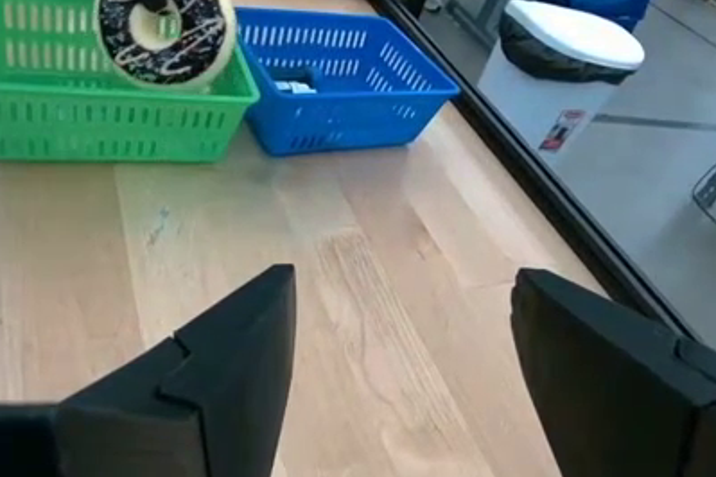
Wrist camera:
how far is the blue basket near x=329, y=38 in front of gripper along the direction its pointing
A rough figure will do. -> approximately 382 mm
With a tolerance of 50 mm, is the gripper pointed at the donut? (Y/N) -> N
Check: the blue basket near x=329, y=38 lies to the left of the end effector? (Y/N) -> Y
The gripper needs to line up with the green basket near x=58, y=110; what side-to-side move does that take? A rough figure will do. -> left: 156 mm
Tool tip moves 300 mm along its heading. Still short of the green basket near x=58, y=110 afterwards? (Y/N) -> N
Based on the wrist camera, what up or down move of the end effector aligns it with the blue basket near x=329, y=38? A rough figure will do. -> up: 5 mm
